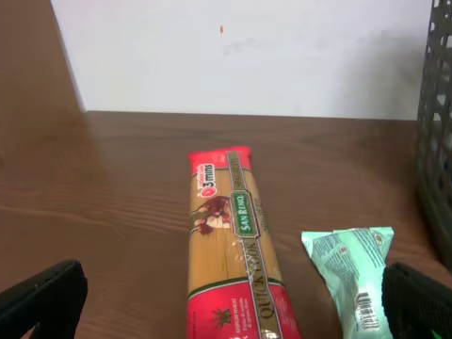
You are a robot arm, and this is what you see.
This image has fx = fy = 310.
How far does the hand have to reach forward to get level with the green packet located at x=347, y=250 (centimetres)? 13.3 centimetres
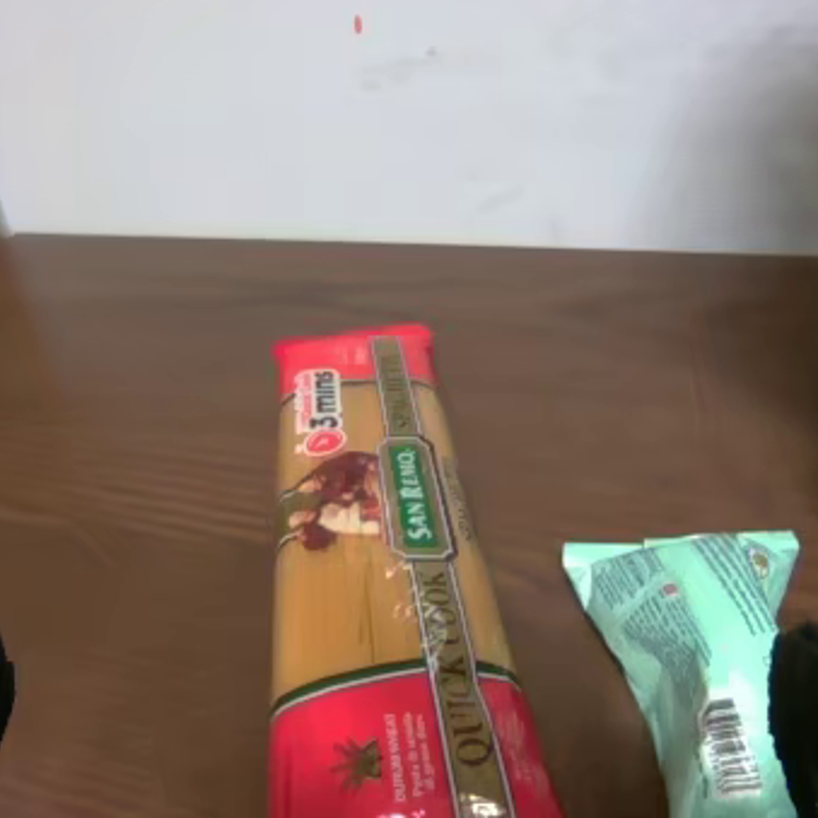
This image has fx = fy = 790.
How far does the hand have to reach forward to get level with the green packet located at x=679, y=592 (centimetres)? 13.3 centimetres
